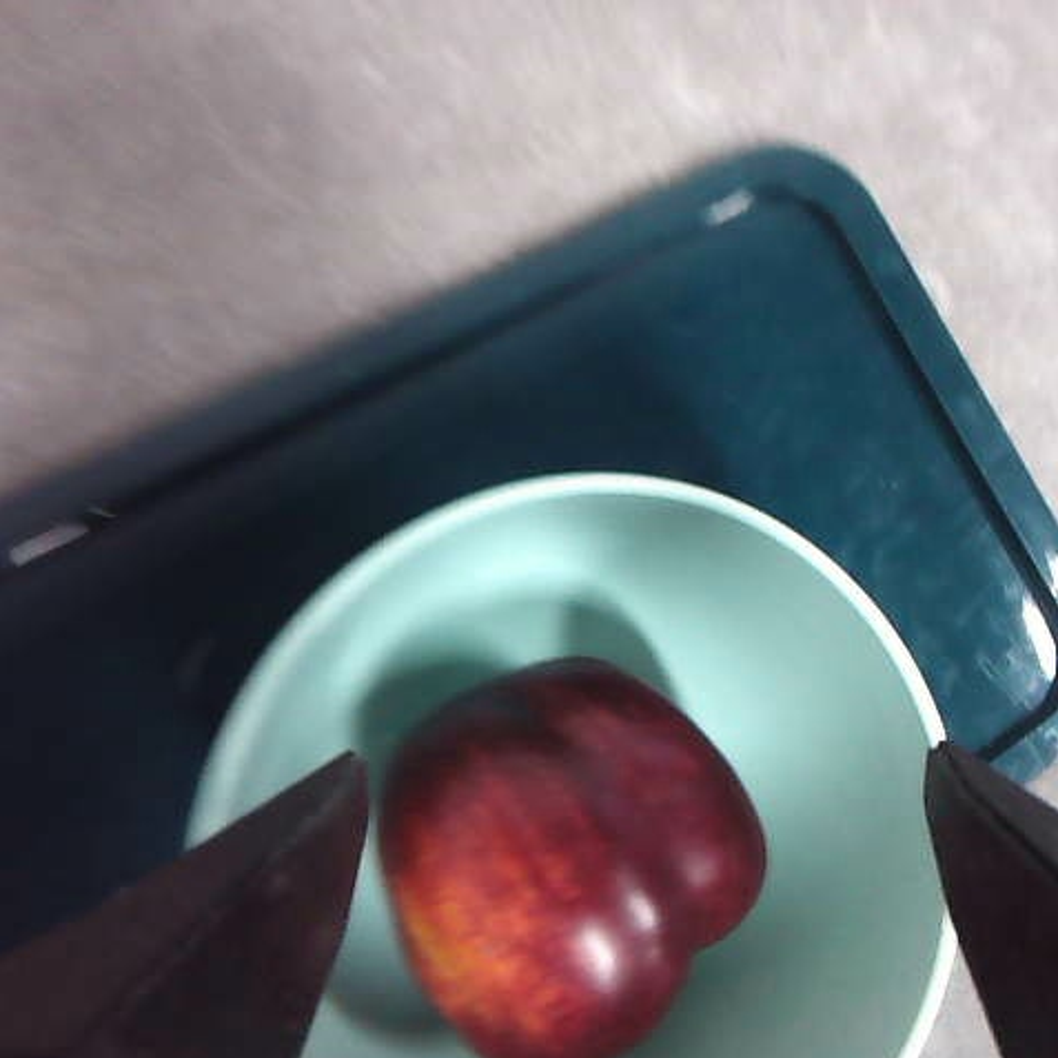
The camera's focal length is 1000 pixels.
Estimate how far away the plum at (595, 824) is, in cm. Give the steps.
Actual span ≈ 6.1 cm
Edges: (422, 983), (698, 730)
Span in the image = sqrt((698 - 422)^2 + (983 - 730)^2) = 374 px
Depth = focal length * actual span / span in the image = 1000 * 6.1 / 374 = 16.3 cm
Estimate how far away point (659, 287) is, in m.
0.235
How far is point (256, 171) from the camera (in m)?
0.215
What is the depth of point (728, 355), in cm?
23.8
